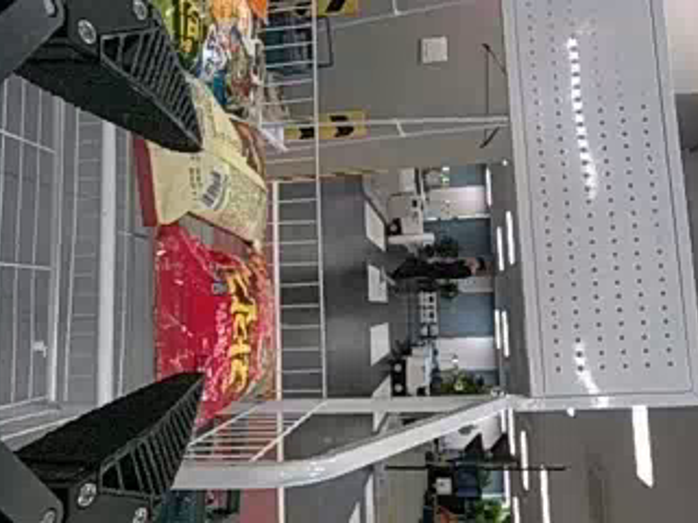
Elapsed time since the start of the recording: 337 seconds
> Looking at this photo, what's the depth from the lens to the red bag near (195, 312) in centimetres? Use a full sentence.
By my estimate, the red bag near (195, 312) is 37.7 centimeters from the camera.
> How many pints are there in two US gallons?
There are 16 US pints in two US gallons.
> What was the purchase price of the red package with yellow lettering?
The price of the red package cannot be determined from the photo.
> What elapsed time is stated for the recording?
337 seconds.
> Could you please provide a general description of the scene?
The photo, which appears turned on its side, shows packaged goods on a white wire rack between two black gripper fingers. A perforated white panel is attached to the rack, and a person in dark clothing is visible in an office-like room in the background.
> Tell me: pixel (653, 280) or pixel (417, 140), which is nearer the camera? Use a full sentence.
Measured from the camera, the closer of pixel (653, 280) and pixel (417, 140) is pixel (653, 280).
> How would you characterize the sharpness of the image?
Somewhat soft and blurry.
